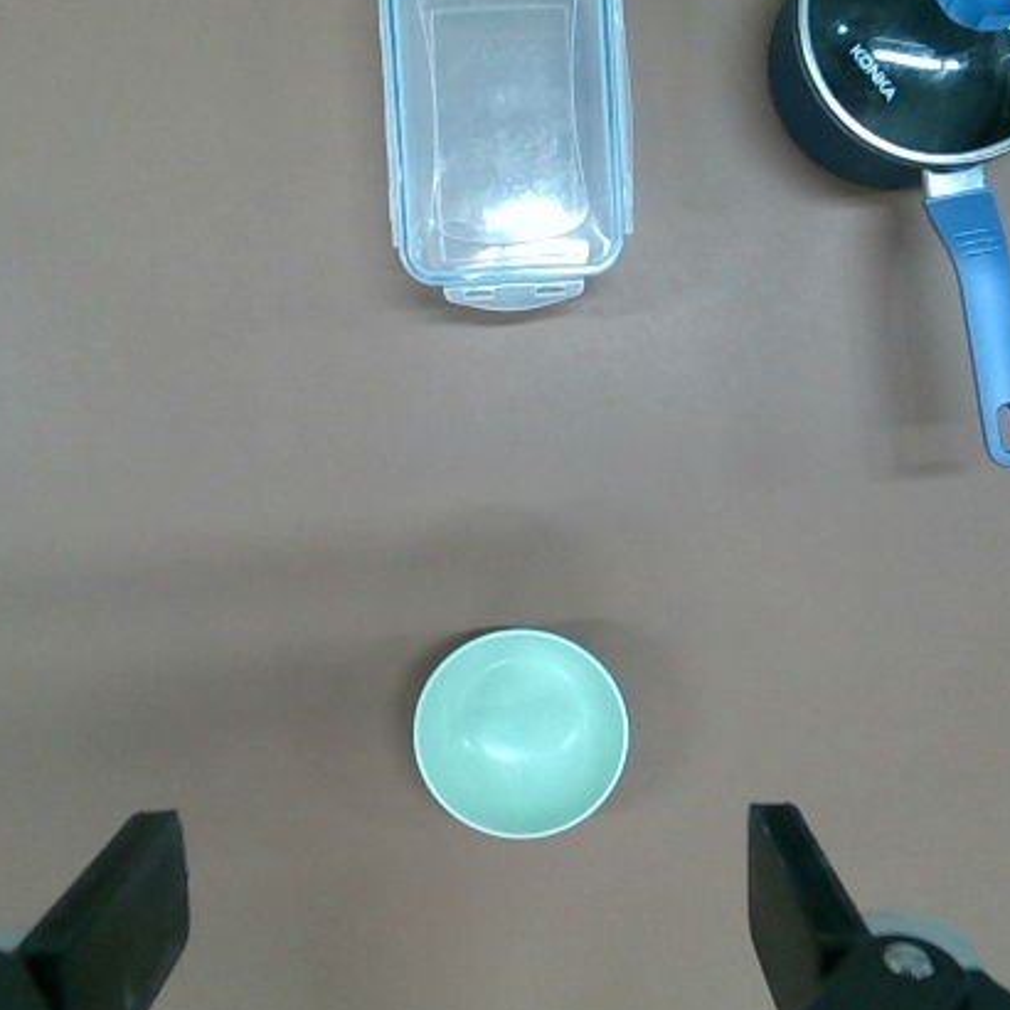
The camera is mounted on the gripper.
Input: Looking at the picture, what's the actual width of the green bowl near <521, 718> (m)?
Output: 0.132 m
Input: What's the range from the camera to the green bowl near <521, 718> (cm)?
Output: 63.6 cm
